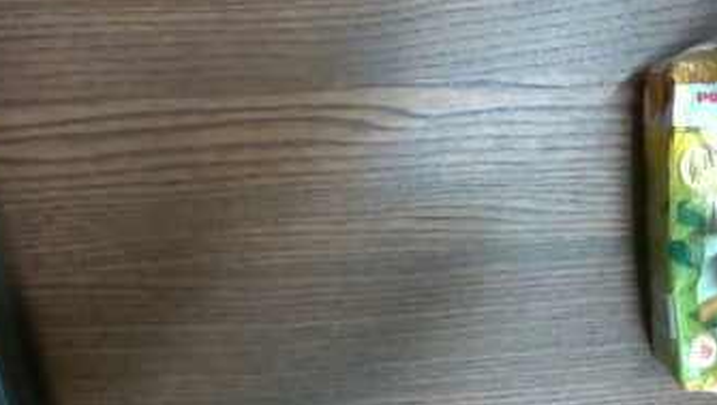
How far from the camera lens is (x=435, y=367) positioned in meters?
0.305

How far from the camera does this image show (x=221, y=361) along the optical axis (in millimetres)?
310

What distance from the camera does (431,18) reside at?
0.957 feet

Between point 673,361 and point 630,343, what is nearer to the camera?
point 673,361

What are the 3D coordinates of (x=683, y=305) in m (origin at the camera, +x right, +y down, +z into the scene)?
(0.125, 0.040, 0.251)

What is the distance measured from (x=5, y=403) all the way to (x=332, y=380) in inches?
4.74

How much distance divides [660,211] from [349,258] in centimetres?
13.1

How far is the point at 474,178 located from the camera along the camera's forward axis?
29.7cm

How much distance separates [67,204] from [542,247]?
7.78 inches

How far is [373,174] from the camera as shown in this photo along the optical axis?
0.299 meters

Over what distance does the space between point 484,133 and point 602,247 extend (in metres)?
0.073

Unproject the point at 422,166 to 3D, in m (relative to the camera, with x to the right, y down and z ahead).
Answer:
(0.028, -0.015, 0.298)

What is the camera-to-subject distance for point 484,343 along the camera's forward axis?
30.3 centimetres

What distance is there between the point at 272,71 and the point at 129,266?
0.329 feet

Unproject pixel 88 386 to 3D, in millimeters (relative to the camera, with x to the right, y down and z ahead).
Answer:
(-111, 78, 314)

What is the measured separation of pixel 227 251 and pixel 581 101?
0.535 feet

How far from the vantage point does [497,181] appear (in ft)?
0.972

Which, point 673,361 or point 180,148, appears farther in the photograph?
point 180,148

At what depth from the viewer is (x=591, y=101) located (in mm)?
291

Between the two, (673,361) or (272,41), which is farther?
(272,41)

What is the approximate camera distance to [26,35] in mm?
302
